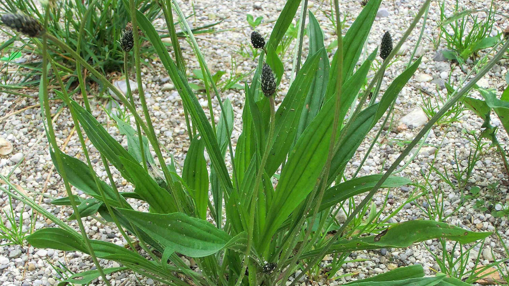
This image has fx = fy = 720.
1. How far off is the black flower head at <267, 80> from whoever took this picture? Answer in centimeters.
34.6
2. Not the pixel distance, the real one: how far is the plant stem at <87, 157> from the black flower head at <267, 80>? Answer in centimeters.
15.0
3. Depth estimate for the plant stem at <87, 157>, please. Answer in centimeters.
44.1
